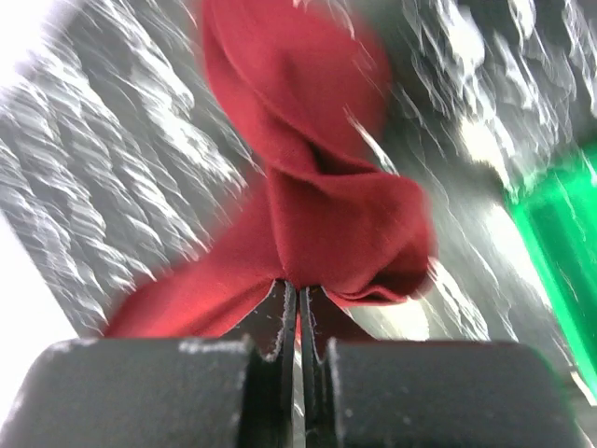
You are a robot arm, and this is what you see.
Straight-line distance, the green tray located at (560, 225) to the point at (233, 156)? About 36.2 centimeters.
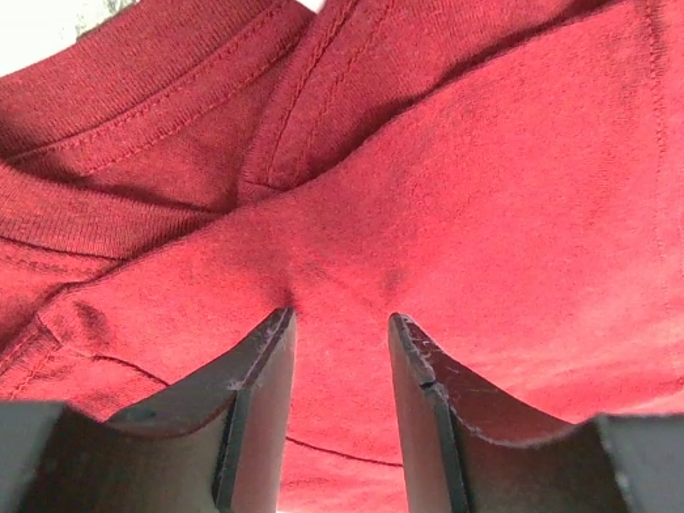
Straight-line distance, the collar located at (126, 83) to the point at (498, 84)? About 8.6 centimeters.
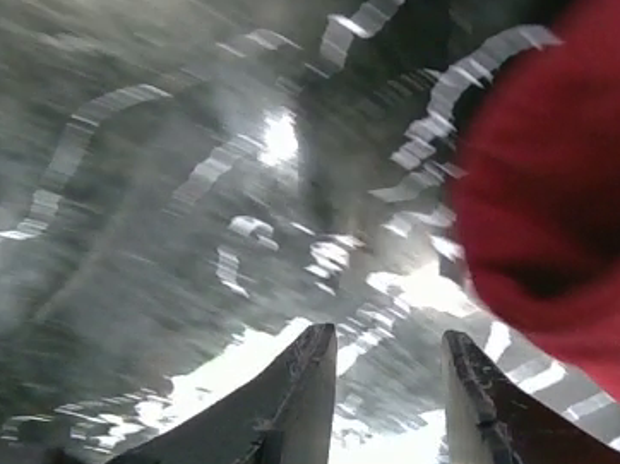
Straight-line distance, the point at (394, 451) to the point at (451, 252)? About 7.7 centimeters.
